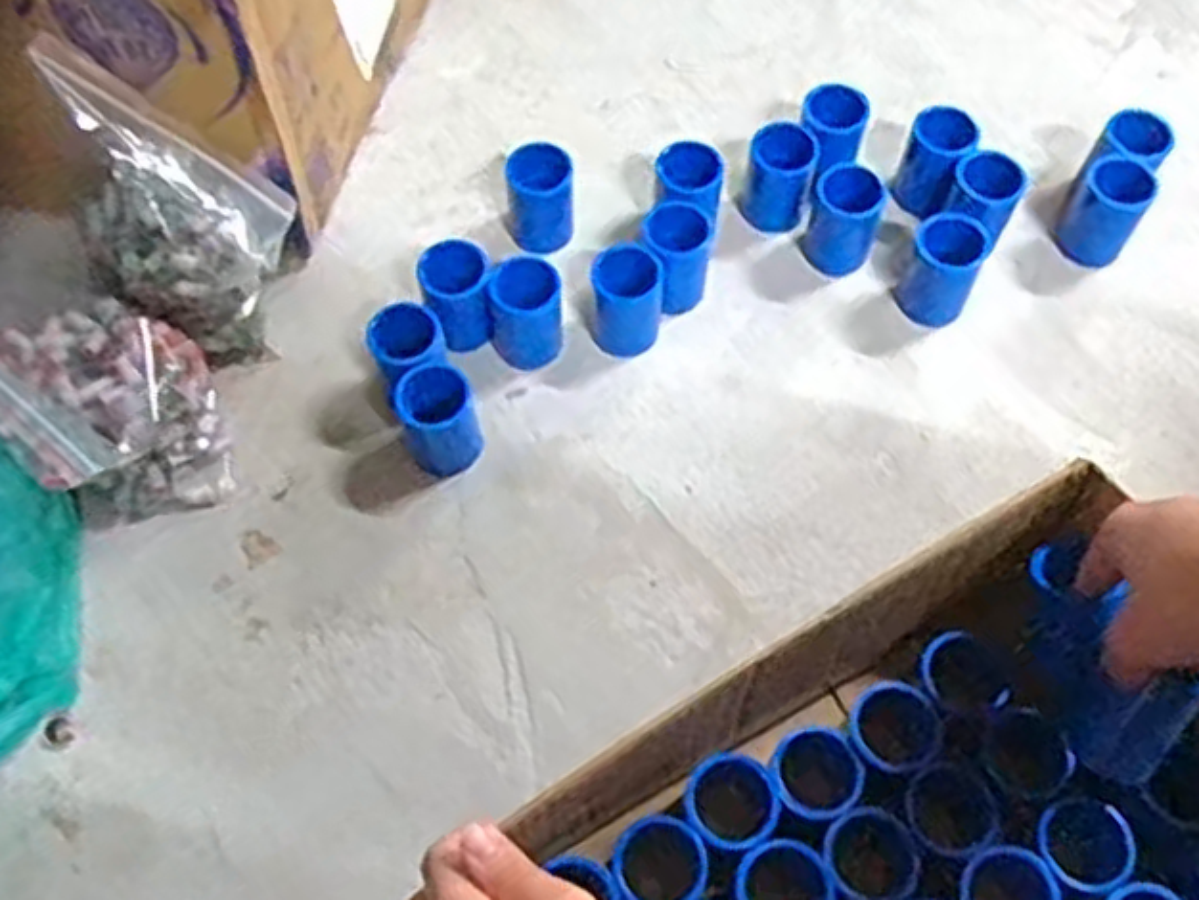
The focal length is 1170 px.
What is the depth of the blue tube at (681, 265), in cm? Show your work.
Opposite edges: (661, 202), (694, 308)
Actual size ≈ 6.3 cm
Apparent size = √((694 − 661)² + (308 − 202)²) = 111 px
Distance = focal length × actual size ÷ apparent size = 1170 × 6.3 ÷ 111 = 66.4 cm
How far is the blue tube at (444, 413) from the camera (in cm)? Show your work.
Opposite edges: (419, 365), (455, 475)
Actual size ≈ 6.1 cm
Apparent size = √((455 − 419)² + (475 − 365)²) = 116 px
Distance = focal length × actual size ÷ apparent size = 1170 × 6.1 ÷ 116 = 61.5 cm
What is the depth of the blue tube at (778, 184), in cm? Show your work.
Opposite edges: (789, 121), (769, 234)
Actual size ≈ 6.7 cm
Apparent size = √((789 − 769)² + (234 − 121)²) = 115 px
Distance = focal length × actual size ÷ apparent size = 1170 × 6.7 ÷ 115 = 68.2 cm
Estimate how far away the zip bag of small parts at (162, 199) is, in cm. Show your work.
Opposite edges: (36, 36), (270, 357)
Actual size ≈ 20.1 cm
Apparent size = √((270 − 36)² + (357 − 36)²) = 397 px
Distance = focal length × actual size ÷ apparent size = 1170 × 20.1 ÷ 397 = 59.2 cm
